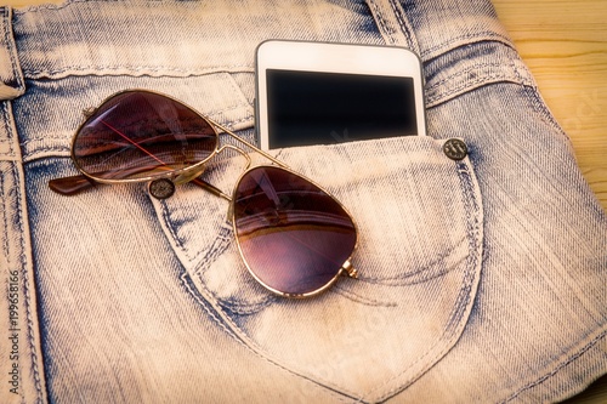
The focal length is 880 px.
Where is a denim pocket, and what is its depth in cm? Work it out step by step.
Location: (387, 261)
Opposite edges: (188, 283), (480, 249)
Size in pixels = sqrt((480 - 188)**2 + (283 - 249)**2) = 294 px
True size ~ 11.9 cm
Depth = focal length * true size / size in pixels = 880 * 11.9 / 294 = 35.6 cm
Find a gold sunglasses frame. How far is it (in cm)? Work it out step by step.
Location: (206, 186)
Opposite edges: (78, 127), (355, 249)
Size in pixels = sqrt((355 - 78)**2 + (249 - 127)**2) = 303 px
True size ~ 12.2 cm
Depth = focal length * true size / size in pixels = 880 * 12.2 / 303 = 35.4 cm
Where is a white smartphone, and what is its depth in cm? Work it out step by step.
Location: (335, 94)
Opposite edges: (256, 94), (423, 92)
Size in pixels = sqrt((423 - 256)**2 + (94 - 92)**2) = 167 px
True size ~ 7.1 cm
Depth = focal length * true size / size in pixels = 880 * 7.1 / 167 = 37.4 cm
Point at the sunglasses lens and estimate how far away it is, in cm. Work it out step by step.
Location: (142, 137)
Opposite edges: (73, 146), (214, 130)
Size in pixels = sqrt((214 - 73)**2 + (146 - 130)**2) = 142 px
True size ~ 5.8 cm
Depth = focal length * true size / size in pixels = 880 * 5.8 / 142 = 35.9 cm
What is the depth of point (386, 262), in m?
0.357
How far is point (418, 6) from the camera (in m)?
0.399
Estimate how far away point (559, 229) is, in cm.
36.7
